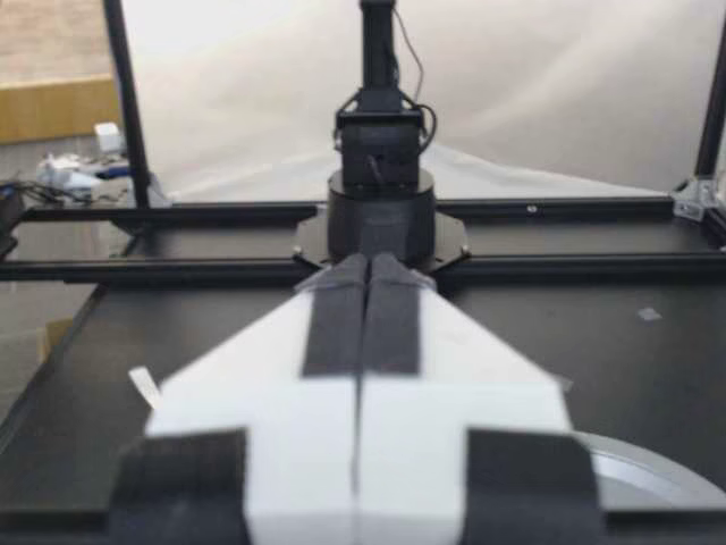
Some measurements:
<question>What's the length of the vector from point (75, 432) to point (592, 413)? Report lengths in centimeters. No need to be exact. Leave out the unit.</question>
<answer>42</answer>
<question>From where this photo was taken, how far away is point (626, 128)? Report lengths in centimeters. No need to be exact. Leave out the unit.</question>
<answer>99</answer>
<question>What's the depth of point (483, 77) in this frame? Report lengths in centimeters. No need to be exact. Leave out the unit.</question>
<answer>106</answer>
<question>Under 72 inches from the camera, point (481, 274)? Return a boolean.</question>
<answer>true</answer>
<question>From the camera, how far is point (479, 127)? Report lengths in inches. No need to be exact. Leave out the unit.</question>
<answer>43</answer>
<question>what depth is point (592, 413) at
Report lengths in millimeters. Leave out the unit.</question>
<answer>585</answer>
